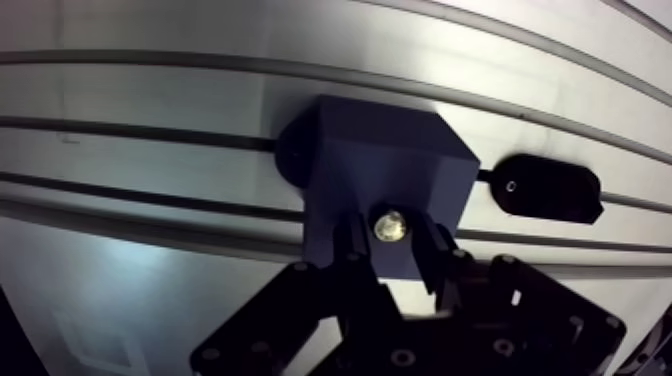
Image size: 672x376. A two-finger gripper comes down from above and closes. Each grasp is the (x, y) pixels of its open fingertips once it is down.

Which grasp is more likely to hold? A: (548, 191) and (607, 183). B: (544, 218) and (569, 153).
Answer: B

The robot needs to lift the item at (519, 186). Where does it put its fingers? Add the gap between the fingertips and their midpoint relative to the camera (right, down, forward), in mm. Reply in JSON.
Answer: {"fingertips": [[544, 223], [560, 145]], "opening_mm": 66, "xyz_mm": [170, -4, 246]}

